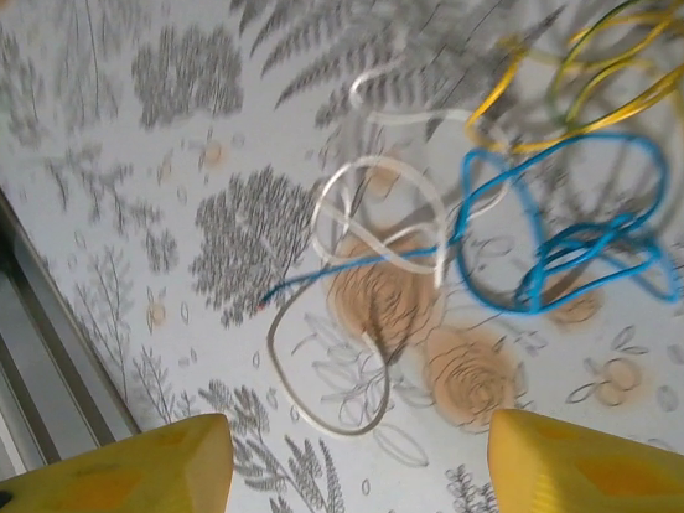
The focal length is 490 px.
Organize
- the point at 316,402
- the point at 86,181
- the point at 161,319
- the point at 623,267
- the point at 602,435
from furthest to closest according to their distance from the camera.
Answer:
1. the point at 86,181
2. the point at 161,319
3. the point at 316,402
4. the point at 623,267
5. the point at 602,435

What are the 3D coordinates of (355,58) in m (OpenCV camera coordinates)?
(0.005, -0.077, 0.186)

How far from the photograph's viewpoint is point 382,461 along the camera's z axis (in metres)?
0.16

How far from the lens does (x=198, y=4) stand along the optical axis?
0.23 meters

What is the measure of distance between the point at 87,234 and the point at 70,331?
46mm

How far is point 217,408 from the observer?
18.5cm

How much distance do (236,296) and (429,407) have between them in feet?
0.28

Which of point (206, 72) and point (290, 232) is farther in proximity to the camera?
point (206, 72)

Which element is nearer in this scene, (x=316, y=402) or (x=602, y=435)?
(x=602, y=435)

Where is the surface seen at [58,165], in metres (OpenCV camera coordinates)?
(-0.146, -0.047, 0.250)

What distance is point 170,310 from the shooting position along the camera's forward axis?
0.20 metres

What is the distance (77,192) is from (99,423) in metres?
0.11

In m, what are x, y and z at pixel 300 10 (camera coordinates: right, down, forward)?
(-0.017, -0.103, 0.201)

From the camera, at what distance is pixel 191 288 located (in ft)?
0.66

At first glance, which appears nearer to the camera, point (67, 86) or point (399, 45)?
point (399, 45)

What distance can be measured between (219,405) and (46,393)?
0.326 ft

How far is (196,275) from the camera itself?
0.20 meters

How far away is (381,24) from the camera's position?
0.18 meters

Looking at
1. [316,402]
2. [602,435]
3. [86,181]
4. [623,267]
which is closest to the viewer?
[602,435]

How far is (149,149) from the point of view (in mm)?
224

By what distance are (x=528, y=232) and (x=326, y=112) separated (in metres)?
0.09

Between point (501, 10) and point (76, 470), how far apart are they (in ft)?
0.58

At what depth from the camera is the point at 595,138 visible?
0.14 meters
